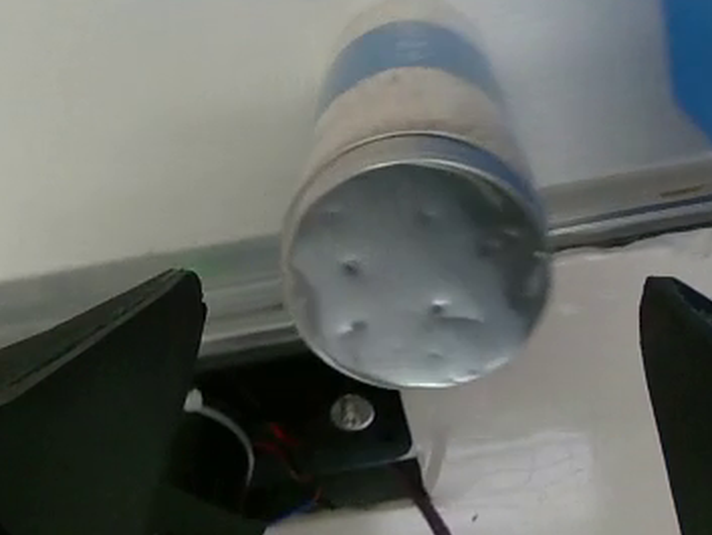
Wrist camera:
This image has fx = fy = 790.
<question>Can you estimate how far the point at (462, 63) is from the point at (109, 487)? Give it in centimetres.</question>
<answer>approx. 15.5 centimetres</answer>
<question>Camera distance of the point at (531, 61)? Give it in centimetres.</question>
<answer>approx. 28.7 centimetres</answer>
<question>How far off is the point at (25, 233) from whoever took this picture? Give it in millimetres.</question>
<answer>approx. 334 millimetres</answer>
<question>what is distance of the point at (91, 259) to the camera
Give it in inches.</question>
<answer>approx. 13.4 inches</answer>
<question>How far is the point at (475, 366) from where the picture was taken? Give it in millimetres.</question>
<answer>approx. 173 millimetres</answer>
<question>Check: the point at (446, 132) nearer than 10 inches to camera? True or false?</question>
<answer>true</answer>
